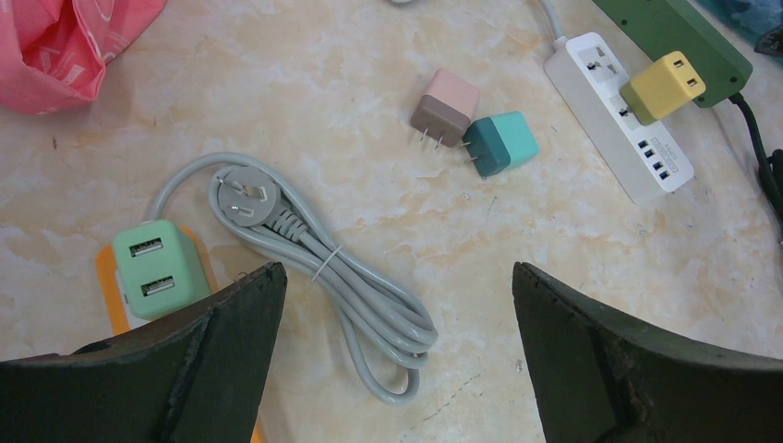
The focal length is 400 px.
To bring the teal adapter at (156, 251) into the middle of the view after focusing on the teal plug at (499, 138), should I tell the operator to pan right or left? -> left
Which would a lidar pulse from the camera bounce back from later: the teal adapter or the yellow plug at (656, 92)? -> the yellow plug
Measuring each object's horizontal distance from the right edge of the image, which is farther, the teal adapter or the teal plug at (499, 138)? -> the teal adapter
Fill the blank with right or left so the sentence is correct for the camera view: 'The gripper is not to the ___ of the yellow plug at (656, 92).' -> right
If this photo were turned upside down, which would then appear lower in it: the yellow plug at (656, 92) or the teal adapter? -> the yellow plug
